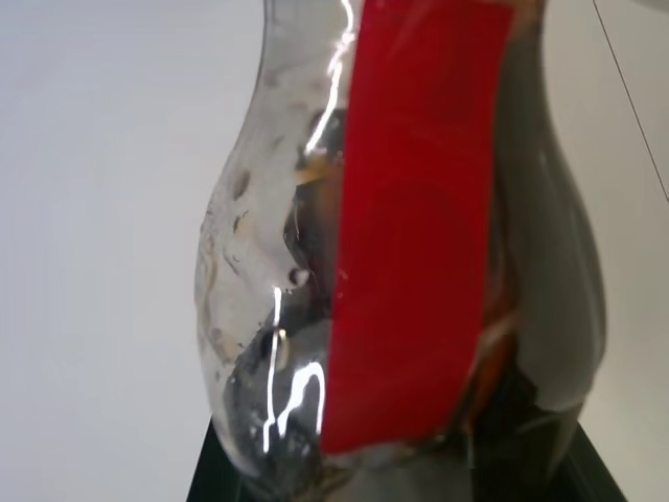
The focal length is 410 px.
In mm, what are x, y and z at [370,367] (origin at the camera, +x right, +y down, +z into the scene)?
(7, 21, 76)

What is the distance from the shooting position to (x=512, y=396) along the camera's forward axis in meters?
0.07

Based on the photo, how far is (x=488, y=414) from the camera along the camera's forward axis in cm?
6.2

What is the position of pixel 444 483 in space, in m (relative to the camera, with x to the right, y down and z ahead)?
(0.015, 0.031, 0.055)

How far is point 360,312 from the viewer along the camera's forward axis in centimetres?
10.5

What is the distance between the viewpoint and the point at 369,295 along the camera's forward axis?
0.366 feet

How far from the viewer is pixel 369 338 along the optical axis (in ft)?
0.31

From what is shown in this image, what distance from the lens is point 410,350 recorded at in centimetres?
9.4

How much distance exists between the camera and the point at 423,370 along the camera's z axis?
7.9cm

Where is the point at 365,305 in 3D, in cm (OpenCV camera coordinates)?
(0.8, 1.4, 10.8)

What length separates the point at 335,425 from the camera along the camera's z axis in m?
0.06

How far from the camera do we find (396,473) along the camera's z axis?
2.11 inches
